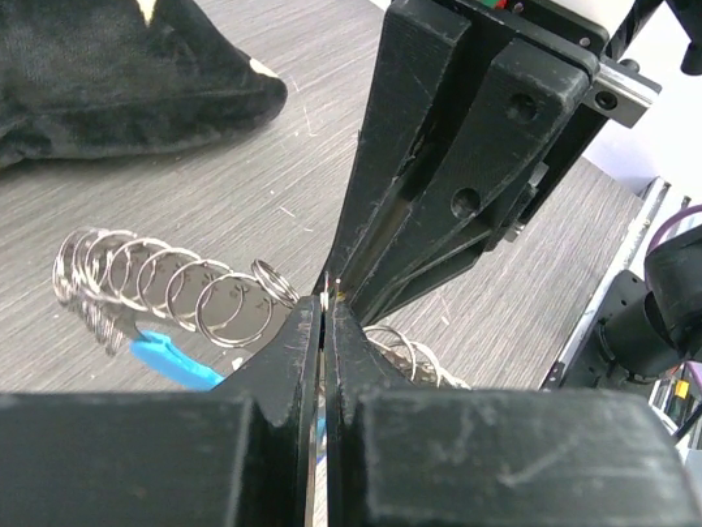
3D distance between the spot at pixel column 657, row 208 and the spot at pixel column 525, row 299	0.282 meters
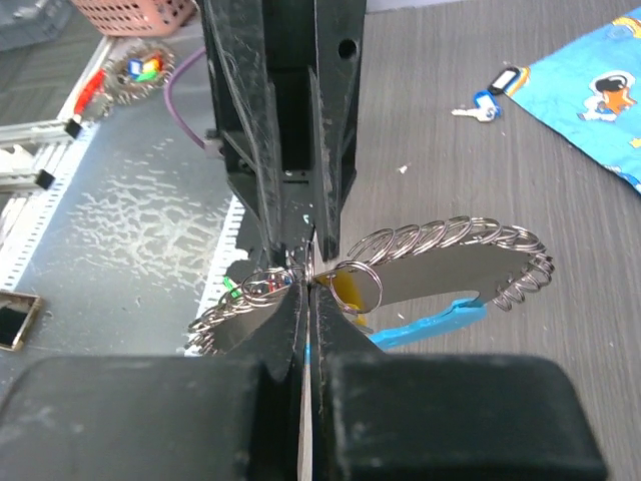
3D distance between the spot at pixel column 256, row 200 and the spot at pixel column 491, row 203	0.350 meters
